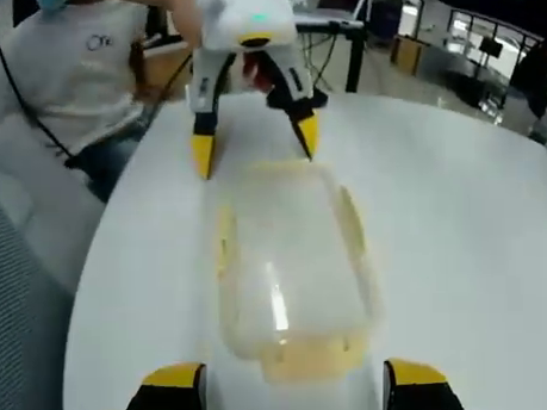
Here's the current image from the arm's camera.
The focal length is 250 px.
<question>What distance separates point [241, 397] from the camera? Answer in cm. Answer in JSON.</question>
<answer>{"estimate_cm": 11.9}</answer>
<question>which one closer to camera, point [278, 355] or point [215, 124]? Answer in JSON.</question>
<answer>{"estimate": "point [278, 355]"}</answer>
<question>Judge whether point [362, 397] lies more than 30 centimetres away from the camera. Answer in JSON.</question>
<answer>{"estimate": false}</answer>
